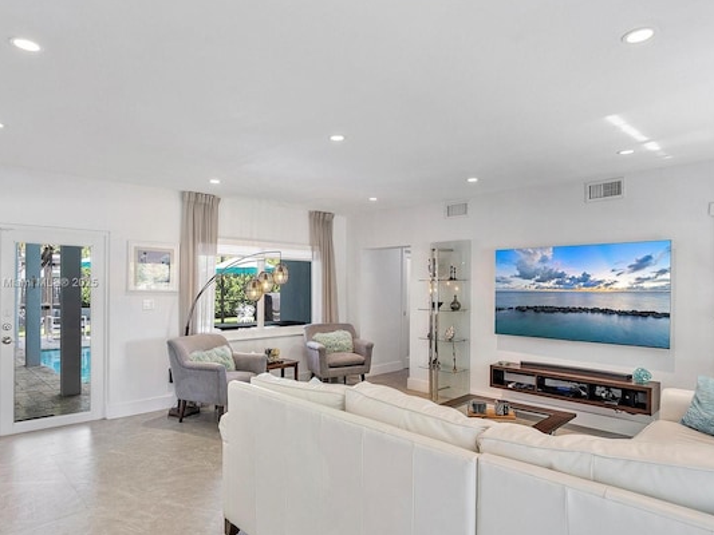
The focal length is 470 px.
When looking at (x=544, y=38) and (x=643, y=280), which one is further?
(x=643, y=280)

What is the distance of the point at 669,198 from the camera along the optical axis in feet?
14.7

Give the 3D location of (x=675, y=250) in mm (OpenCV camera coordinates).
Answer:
(3012, -153, 4431)

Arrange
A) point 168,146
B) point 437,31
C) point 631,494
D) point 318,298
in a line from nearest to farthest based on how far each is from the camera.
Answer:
point 631,494
point 437,31
point 168,146
point 318,298

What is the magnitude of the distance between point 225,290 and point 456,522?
5.30 m

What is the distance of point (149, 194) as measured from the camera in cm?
547

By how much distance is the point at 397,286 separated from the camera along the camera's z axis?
8121mm

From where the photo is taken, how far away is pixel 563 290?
508 cm

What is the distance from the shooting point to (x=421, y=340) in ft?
21.8

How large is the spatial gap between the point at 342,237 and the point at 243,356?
2.88 meters

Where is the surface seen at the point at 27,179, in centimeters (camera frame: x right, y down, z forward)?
(-328, -87, 467)

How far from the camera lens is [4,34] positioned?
7.29 feet

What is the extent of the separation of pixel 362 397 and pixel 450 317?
161 inches

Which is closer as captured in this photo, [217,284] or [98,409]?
[98,409]

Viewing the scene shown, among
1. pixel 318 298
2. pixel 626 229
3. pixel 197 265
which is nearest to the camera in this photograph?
pixel 626 229

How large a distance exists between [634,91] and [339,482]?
2.75 meters

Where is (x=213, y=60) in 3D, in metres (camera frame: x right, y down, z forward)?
(-0.74, -1.07, 2.46)

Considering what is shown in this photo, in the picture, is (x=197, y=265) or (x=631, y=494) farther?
(x=197, y=265)

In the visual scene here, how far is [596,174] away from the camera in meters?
4.78

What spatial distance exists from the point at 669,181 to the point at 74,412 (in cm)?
645

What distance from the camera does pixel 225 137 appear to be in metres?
3.67

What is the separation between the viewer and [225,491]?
8.50 feet

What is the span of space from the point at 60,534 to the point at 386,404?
2159mm
